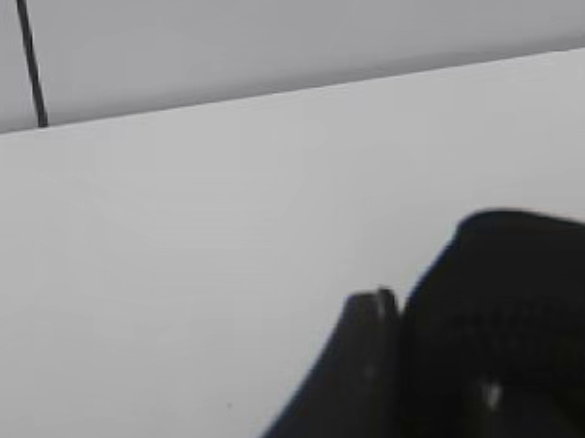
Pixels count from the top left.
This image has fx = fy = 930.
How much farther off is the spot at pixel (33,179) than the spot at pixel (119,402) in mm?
97

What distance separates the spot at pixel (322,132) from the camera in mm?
542

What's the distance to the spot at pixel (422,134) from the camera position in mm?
541

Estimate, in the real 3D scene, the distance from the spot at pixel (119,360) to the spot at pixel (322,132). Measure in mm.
181

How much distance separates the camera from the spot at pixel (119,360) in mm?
433

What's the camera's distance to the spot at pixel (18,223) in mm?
493

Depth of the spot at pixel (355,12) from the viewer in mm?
546

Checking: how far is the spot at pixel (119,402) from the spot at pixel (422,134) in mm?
229

